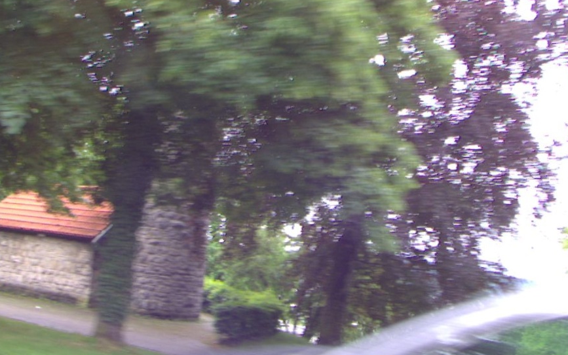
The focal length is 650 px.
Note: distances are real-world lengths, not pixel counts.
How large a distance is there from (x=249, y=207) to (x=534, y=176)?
302 inches

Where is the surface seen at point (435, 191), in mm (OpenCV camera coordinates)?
(3809, 381, 16594)

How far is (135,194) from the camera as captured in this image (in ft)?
34.0

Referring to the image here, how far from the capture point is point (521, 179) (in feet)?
67.8

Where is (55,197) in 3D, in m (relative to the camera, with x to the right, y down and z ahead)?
(-5.95, 0.52, 16.71)

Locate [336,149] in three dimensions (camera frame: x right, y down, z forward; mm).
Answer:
(726, -363, 9283)

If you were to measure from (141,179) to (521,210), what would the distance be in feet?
44.9

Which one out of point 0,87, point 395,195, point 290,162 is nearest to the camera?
point 0,87

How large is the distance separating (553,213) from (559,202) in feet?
1.59

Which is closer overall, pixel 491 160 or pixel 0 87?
pixel 0 87

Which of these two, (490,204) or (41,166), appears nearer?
(41,166)

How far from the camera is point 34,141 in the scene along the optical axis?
1486 centimetres

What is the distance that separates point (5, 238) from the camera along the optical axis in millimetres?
25123

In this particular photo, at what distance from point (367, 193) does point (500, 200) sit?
26.2 feet

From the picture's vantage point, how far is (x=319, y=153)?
30.9 feet

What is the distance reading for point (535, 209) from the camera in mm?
21052

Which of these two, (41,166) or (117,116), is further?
(41,166)

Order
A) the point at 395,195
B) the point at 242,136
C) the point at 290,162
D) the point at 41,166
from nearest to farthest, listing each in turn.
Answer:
the point at 290,162 → the point at 395,195 → the point at 242,136 → the point at 41,166

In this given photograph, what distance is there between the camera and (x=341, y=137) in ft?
30.9

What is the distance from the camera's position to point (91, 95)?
8.19m

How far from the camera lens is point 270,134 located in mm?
12253

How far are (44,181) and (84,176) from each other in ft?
5.32

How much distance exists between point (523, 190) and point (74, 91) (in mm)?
12908
